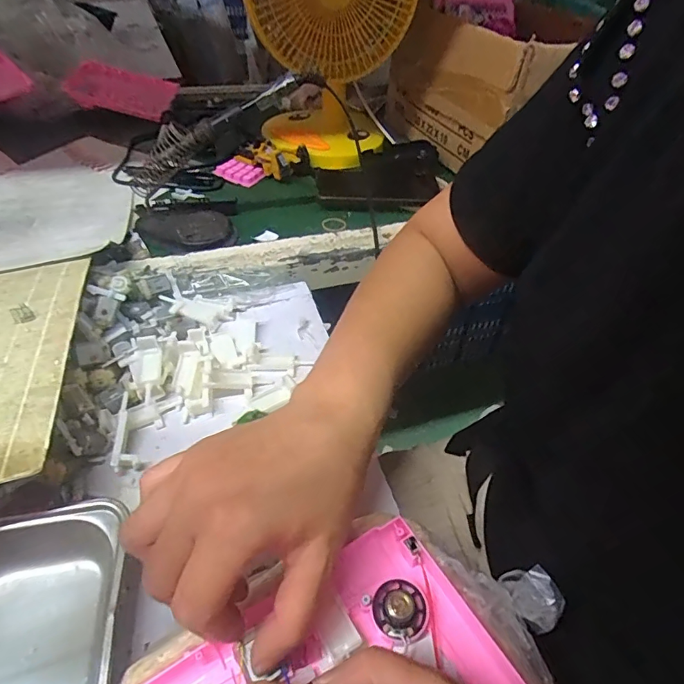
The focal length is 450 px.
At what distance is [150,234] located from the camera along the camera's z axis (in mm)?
518

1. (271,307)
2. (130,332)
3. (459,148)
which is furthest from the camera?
(459,148)

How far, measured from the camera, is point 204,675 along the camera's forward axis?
0.225 meters

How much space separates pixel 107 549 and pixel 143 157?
0.592 metres

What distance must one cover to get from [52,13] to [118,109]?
0.723 ft

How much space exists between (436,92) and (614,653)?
67.2 cm

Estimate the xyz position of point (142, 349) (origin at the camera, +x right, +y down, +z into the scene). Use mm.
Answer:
(-165, 6, 380)

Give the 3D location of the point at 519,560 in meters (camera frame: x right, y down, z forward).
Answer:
(0.130, 0.160, 0.332)

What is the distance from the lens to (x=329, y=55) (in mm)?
589

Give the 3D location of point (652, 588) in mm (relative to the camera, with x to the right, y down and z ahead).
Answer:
(197, 156, 284)

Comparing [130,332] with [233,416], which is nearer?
[233,416]

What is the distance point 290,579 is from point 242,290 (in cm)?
31.6

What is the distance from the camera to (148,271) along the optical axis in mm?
472

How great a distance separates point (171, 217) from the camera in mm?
534

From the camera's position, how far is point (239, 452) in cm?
21.7

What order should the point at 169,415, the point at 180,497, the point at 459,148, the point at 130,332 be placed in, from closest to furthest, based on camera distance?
the point at 180,497
the point at 169,415
the point at 130,332
the point at 459,148

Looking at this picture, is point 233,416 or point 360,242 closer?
point 233,416

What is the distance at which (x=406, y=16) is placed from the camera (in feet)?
1.940

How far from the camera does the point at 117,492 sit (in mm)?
318

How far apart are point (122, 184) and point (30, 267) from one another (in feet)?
0.763

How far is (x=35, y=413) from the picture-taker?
0.903 feet

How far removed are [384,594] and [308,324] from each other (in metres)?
0.258

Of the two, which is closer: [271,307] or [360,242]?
[271,307]
